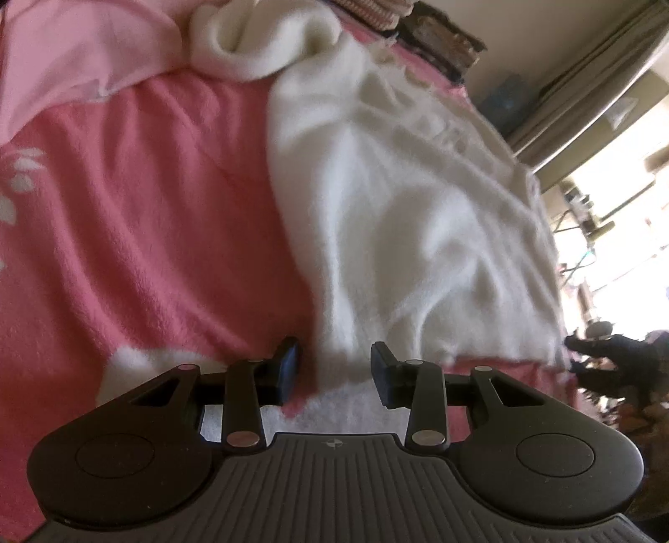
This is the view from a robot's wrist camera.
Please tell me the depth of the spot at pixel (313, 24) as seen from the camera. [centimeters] 21.9
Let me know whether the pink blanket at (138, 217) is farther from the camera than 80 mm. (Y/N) Y
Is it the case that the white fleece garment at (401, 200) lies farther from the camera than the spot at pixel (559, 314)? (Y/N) N
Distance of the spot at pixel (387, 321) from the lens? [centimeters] 18.0
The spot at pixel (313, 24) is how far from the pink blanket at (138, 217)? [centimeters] 22.9
